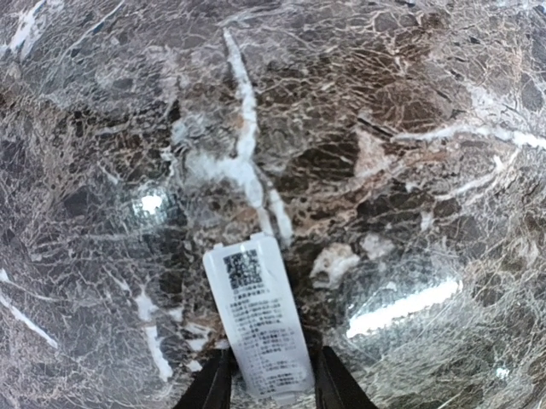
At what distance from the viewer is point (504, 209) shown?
8.7 centimetres

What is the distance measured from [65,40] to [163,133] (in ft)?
0.204

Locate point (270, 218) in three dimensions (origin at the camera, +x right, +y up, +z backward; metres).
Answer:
(0.002, -0.004, -0.089)

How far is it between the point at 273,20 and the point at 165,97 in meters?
0.043

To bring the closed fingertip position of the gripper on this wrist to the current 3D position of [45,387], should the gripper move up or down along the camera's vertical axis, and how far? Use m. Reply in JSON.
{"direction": "down", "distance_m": 0.041}

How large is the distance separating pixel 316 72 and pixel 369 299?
3.00 inches

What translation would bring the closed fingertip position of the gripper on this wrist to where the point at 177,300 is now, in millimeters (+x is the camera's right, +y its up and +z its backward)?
(-33, 22, -1)

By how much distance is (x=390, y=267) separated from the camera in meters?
0.090

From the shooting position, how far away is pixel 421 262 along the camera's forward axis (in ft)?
0.295

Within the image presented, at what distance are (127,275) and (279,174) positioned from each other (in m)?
0.062

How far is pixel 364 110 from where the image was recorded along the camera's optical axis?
3.34 inches

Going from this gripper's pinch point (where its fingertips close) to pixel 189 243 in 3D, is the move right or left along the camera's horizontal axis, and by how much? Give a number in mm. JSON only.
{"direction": "left", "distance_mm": 27}

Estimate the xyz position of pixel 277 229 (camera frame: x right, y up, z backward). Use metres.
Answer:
(0.004, -0.007, -0.090)

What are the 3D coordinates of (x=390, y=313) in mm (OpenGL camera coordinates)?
(44, -38, -92)

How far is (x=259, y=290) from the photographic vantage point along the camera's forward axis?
87mm

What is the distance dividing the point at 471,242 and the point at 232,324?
0.293 ft

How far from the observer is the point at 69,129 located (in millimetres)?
87

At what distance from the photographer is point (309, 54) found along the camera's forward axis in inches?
3.28

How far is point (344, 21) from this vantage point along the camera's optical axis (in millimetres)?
82

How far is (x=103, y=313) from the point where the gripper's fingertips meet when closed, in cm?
6.5

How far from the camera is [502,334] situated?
0.093m

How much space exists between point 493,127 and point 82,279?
165 mm
